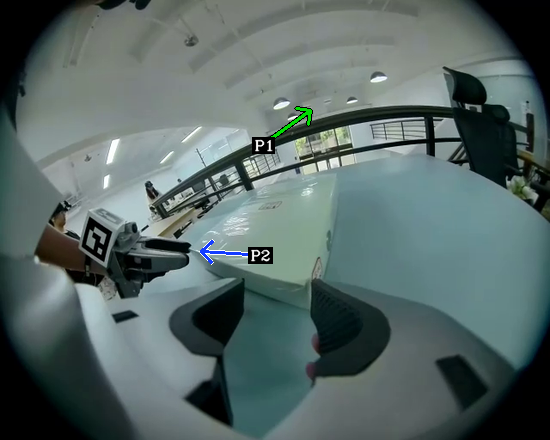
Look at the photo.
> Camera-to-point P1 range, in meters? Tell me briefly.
5.382 metres or so.
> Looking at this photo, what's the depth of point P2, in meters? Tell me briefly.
Around 0.157 metres.
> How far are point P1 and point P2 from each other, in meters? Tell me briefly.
Close to 7.795 metres.
